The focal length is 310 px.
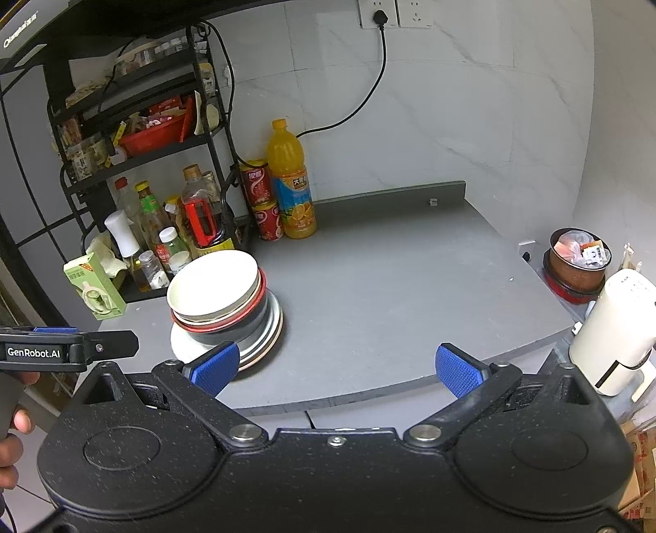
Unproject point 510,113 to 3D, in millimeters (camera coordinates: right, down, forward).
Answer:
(469, -423, 645)

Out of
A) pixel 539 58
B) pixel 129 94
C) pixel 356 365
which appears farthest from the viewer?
pixel 539 58

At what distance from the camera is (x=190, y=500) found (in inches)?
1.37

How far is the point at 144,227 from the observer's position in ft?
1.891

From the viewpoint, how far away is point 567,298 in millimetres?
728

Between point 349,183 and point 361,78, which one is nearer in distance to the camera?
point 361,78

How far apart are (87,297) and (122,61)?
515 millimetres

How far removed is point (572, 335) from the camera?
0.631m

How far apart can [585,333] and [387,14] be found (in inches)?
33.32

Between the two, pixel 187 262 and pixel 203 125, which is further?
pixel 187 262

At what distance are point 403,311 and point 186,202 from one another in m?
0.436

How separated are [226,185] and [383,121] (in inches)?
15.09

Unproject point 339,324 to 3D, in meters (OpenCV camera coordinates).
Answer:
(0.004, 0.089, 0.498)

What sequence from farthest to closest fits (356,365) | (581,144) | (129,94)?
1. (581,144)
2. (129,94)
3. (356,365)

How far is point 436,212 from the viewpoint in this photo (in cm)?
74.1

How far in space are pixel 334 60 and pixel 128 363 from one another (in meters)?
0.749

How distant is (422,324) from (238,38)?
2.201 feet

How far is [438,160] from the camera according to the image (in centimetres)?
72.3

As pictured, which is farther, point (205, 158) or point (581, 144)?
point (581, 144)

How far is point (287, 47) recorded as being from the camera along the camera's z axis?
51.1 cm

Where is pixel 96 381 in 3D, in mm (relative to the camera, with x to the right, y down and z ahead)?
(-71, 33, 64)

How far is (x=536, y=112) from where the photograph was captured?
64.4 cm

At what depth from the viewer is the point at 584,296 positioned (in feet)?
2.240
